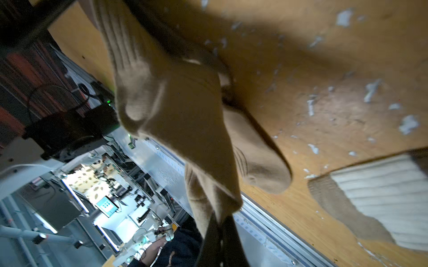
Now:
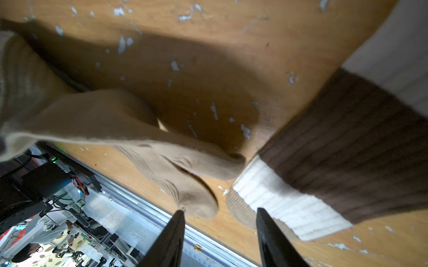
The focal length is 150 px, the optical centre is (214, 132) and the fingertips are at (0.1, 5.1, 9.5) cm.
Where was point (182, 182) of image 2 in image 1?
[257, 154]
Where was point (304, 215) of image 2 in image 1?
[425, 227]
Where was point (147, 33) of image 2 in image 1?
out of view
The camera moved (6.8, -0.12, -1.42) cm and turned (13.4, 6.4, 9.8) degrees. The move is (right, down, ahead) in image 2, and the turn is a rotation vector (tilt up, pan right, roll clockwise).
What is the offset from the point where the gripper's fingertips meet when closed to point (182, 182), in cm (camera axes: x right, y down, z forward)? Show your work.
In image 1: (257, 154)
Lens distortion: small
Corrected for the turn = (257, 154) rotated by (-13.4, -6.4, -9.8) degrees = (248, 184)
Shift in x = 248 - 182 = 66 px
Pixels from centre = 248 - 214 = 34 px
Depth = (focal length * move right - pixels from centre * move ahead) / shift = (150 * 6.8 - 34 * (-1.42)) / 66 = (1020 - (-48.28)) / 66 = 1068.28 / 66 = 16.2 cm
Right of the camera ~ -3.5 cm
Down from the camera ~ 5.0 cm
From the fingertips = (right, down, depth) - fingertips = (-3.5, 5.0, 16.2) - (0.1, 5.1, 9.5) = (-3.6, -0.1, 6.7) cm
Would closing now pinch that exact spot? no
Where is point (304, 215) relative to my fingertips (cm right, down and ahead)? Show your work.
In image 1: (425, 227)
Lens distortion: small
Corrected for the turn = (425, 227) rotated by (-13.4, -6.4, -9.8) degrees = (422, 225)
Shift in x = 422 - 304 = 118 px
Pixels from centre = 422 - 214 = 208 px
Depth = (focal length * move right - pixels from centre * move ahead) / shift = (150 * 6.8 - 208 * (-1.42)) / 118 = (1020 - (-295.36)) / 118 = 1315.36 / 118 = 11.1 cm
Right of the camera ~ 6.6 cm
Down from the camera ~ 5.7 cm
From the fingertips = (right, down, depth) - fingertips = (6.6, 5.7, 11.1) - (0.1, 5.1, 9.5) = (6.5, 0.6, 1.6) cm
Would closing now pinch that exact spot? no
